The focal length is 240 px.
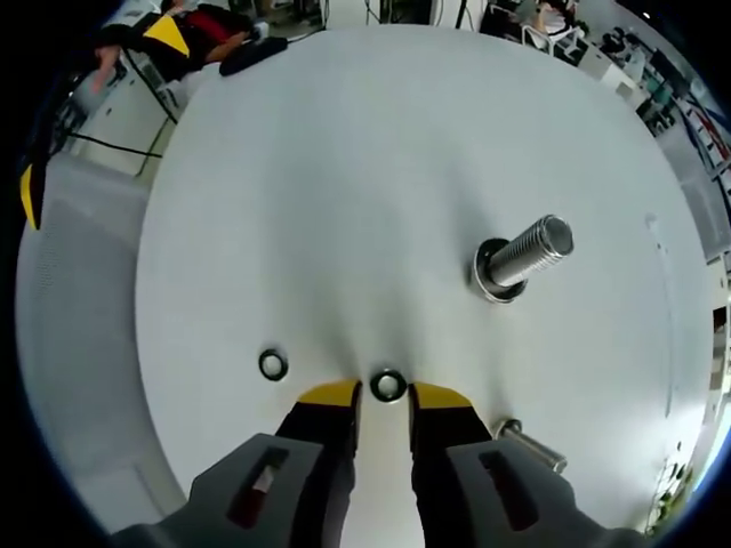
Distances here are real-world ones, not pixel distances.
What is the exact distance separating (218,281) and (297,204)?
0.245ft

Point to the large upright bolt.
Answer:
(523, 257)

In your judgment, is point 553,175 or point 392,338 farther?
point 553,175

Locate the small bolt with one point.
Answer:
(527,446)

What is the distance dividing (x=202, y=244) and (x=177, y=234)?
37 mm

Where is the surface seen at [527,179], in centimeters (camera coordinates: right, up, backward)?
(12.3, 8.1, -15.6)

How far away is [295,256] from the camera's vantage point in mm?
142

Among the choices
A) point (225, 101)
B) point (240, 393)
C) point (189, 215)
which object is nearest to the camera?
point (240, 393)

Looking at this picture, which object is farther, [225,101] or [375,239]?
[225,101]

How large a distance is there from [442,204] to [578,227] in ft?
0.42

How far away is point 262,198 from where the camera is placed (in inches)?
6.00

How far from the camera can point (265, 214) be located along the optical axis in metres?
0.15

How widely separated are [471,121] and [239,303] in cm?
23.4

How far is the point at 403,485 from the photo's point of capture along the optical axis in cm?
10.8

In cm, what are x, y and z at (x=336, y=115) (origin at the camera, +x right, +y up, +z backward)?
(-3.3, 14.0, -17.1)

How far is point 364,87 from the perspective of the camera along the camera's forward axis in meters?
0.18

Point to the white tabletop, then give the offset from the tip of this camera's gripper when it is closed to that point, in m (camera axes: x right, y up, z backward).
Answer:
[343,172], offset (-0.026, 0.136, -0.030)

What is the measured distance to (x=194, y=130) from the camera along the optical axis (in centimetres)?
18.0

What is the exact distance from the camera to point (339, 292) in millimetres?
137

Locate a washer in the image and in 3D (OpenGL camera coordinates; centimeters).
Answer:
[388,385], at (0.8, -5.8, -12.4)

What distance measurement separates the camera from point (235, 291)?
0.14 metres
